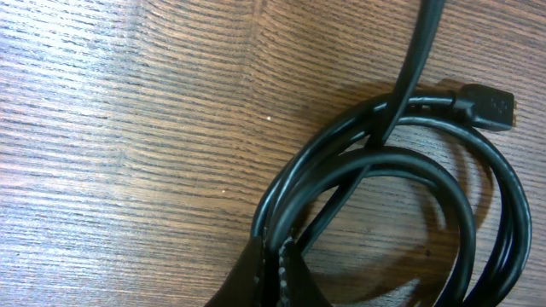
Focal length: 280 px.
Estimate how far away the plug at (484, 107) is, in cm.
10.9
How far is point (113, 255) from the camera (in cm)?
10.8
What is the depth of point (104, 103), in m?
0.094
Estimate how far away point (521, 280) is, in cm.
14.2
